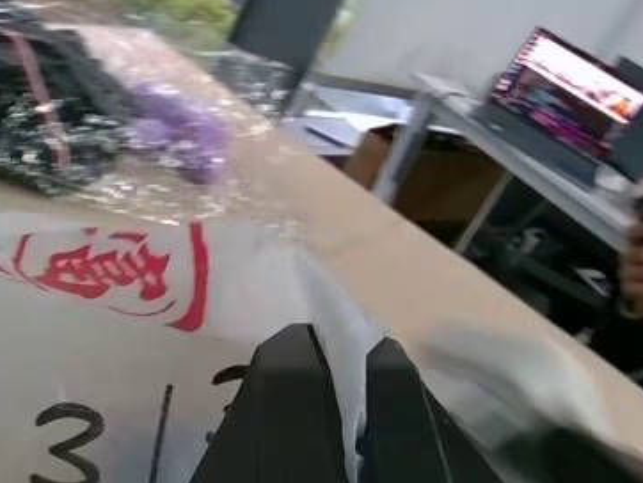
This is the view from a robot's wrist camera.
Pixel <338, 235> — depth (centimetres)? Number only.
60.7

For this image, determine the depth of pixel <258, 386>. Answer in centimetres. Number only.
7.6

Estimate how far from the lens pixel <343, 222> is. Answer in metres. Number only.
0.636

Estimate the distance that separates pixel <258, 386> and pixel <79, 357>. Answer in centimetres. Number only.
4.5

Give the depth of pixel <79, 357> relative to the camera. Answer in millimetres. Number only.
107

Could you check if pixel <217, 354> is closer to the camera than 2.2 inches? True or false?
false

